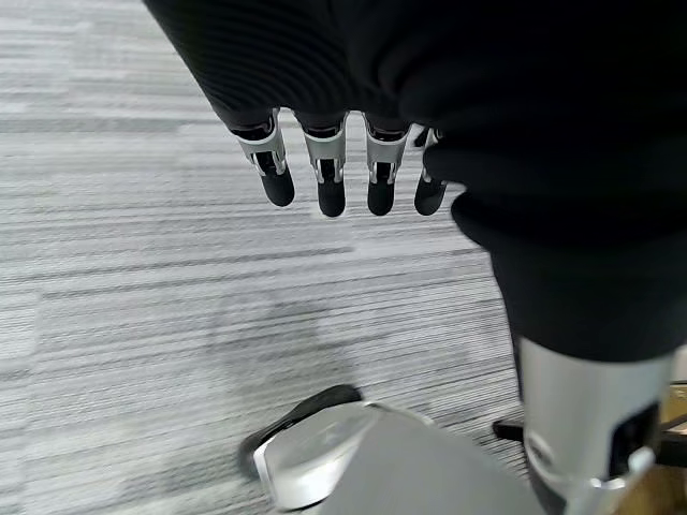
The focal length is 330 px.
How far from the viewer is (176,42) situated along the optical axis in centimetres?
6.5

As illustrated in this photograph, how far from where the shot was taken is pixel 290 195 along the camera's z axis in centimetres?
17.6

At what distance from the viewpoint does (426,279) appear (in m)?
0.60

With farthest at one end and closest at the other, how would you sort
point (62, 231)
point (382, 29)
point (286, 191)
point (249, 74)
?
point (62, 231) > point (286, 191) > point (249, 74) > point (382, 29)

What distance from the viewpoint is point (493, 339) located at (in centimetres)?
59.2

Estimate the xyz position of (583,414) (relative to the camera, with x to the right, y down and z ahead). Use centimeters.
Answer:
(4.6, 2.8, 6.7)

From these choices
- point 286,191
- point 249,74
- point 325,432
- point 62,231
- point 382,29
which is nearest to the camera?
point 382,29

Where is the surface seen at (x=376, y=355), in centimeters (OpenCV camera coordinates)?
(4.0, 12.7, 53.5)

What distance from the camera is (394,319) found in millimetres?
562

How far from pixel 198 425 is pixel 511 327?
1.587 feet

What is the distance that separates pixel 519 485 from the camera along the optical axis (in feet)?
0.45

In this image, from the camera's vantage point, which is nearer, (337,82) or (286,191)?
(337,82)

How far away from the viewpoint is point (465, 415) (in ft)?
1.76

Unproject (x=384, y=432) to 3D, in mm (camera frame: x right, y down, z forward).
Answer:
(19, 87, 186)

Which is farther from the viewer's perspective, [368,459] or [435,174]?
[368,459]

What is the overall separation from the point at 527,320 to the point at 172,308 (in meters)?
0.51

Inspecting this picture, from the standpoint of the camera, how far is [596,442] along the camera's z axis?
2.76 inches

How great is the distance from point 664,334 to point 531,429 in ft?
0.13

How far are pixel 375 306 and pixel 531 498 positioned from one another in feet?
1.46

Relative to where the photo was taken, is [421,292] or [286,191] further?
[421,292]

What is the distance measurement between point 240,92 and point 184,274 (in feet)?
1.57

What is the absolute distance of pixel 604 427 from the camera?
6.7 cm

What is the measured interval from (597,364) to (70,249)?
2.000 feet
